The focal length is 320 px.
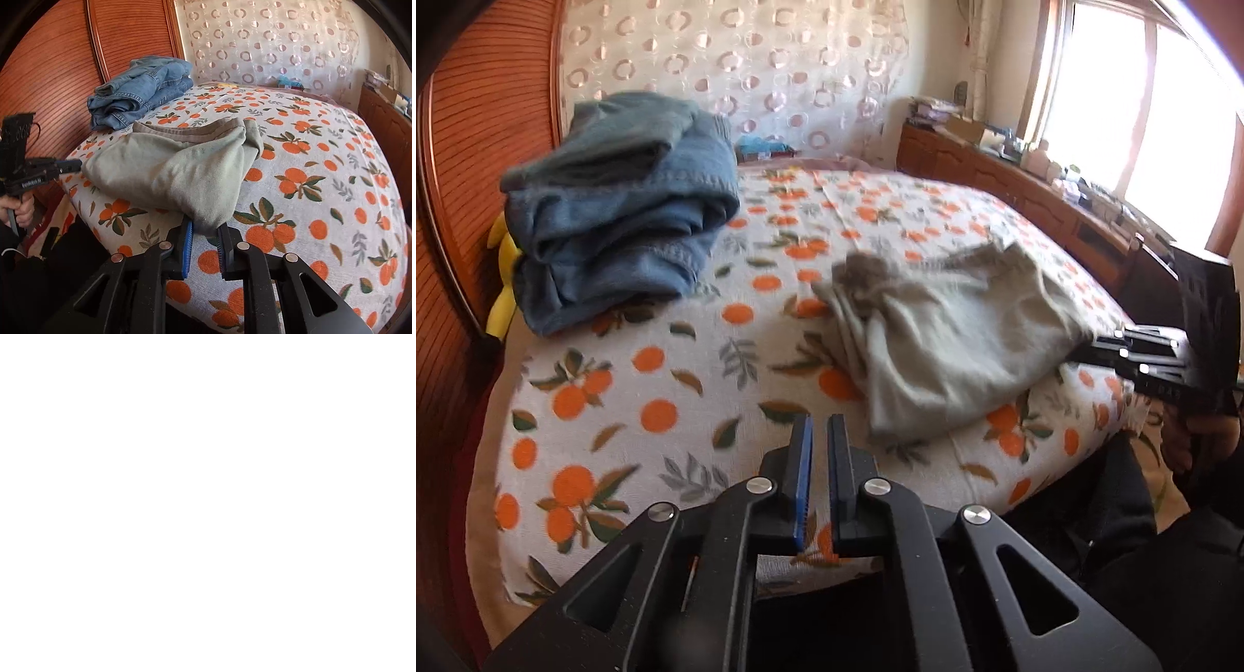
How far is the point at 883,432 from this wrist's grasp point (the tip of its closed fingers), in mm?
27

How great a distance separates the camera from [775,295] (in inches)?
8.87

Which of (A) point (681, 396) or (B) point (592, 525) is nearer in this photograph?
(B) point (592, 525)

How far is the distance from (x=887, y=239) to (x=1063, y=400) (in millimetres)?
226

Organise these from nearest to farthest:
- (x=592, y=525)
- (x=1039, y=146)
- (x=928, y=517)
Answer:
(x=928, y=517)
(x=592, y=525)
(x=1039, y=146)

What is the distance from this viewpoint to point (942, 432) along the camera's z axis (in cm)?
16.1

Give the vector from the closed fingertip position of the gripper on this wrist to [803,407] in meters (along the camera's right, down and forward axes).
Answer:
(-0.010, -0.004, 0.036)

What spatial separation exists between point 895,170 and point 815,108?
2.569 feet

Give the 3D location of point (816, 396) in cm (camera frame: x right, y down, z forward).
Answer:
(-0.3, 2.6, 17.1)

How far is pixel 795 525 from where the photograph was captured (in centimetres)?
6.6

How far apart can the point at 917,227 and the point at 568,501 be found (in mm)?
400

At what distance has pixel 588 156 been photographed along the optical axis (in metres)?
0.132

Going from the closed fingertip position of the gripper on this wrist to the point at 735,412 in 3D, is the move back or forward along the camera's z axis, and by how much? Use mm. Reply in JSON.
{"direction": "forward", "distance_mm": 27}

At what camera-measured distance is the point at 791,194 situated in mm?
367

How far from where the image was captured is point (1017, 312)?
0.188 metres

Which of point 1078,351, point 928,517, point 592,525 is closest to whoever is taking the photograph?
point 928,517

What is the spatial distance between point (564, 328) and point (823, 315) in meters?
0.193

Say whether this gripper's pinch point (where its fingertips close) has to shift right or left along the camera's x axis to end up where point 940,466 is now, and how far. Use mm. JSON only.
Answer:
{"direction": "right", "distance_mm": 61}

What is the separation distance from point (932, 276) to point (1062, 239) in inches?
57.03

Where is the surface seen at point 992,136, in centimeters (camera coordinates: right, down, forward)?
(100.3, -126.1, 139.0)

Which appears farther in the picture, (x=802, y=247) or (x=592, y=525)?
(x=802, y=247)

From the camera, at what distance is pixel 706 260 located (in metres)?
0.226

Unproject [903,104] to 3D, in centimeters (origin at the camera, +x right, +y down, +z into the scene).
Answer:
(57.8, -175.0, 174.9)

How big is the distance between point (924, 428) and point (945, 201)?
1.375 ft

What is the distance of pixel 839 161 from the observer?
1344 mm

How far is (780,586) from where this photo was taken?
0.351 ft

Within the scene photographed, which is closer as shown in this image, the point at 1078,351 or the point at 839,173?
the point at 1078,351
